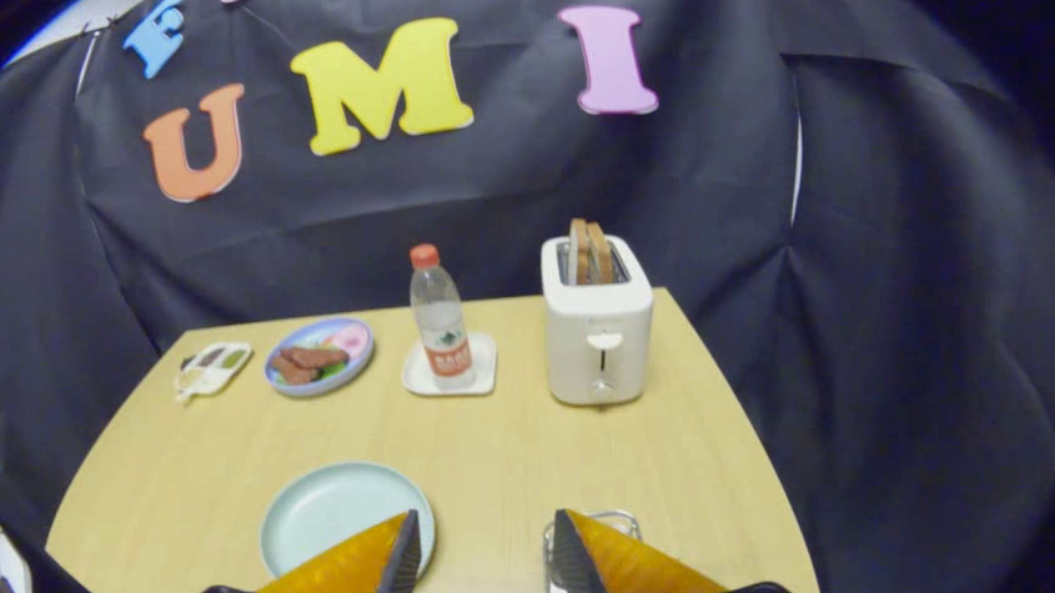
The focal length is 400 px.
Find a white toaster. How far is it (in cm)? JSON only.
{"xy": [598, 315], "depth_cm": 41.3}
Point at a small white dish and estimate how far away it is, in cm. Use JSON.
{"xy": [421, 383], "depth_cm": 58.3}
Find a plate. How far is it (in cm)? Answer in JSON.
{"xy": [343, 333], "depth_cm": 70.5}
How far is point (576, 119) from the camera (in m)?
0.643
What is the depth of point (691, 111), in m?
0.596
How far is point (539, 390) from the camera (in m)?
0.548
